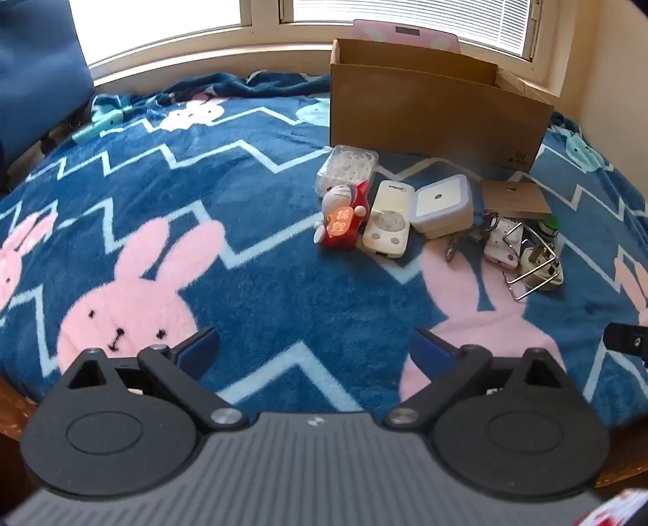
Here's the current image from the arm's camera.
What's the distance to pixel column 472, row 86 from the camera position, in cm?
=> about 30.9 cm
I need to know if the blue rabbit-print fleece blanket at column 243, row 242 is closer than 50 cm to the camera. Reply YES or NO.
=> YES
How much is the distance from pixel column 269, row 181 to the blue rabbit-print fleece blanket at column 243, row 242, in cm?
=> about 10.8 cm
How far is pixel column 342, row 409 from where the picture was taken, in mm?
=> about 182 mm
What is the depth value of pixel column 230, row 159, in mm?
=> about 402 mm
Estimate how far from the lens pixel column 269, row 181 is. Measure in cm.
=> about 36.2 cm
